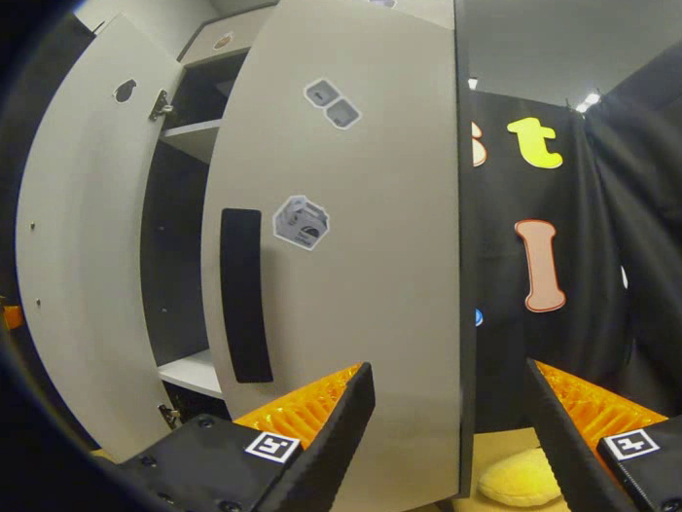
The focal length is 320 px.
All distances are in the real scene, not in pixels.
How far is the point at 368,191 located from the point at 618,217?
3.139ft

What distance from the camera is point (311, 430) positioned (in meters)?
0.10

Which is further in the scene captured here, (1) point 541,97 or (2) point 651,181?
(1) point 541,97

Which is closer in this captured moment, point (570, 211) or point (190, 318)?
point (190, 318)

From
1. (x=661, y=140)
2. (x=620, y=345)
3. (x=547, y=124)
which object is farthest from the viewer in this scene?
(x=547, y=124)

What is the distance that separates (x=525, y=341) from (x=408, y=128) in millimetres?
756

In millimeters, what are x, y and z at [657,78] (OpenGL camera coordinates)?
(925, 656, -429)

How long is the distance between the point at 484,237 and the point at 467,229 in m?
0.55

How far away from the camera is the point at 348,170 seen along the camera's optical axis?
28.4 centimetres

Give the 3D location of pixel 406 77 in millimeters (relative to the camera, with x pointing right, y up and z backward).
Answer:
(57, 226, -292)

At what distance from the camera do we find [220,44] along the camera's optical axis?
485 millimetres

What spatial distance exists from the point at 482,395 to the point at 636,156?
1.00 metres

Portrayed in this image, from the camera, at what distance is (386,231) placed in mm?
291

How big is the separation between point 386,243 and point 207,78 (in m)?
0.61

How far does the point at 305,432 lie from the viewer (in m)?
0.10

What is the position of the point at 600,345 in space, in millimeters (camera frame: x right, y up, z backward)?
(769, -346, -683)

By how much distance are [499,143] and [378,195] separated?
846 millimetres

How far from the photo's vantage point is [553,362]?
71.7cm

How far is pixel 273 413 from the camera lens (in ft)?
0.35

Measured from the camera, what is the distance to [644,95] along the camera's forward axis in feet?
1.67

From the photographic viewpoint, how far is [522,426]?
0.73m

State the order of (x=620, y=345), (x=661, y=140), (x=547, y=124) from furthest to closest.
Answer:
(x=547, y=124), (x=620, y=345), (x=661, y=140)

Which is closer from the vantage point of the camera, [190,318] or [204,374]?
[204,374]
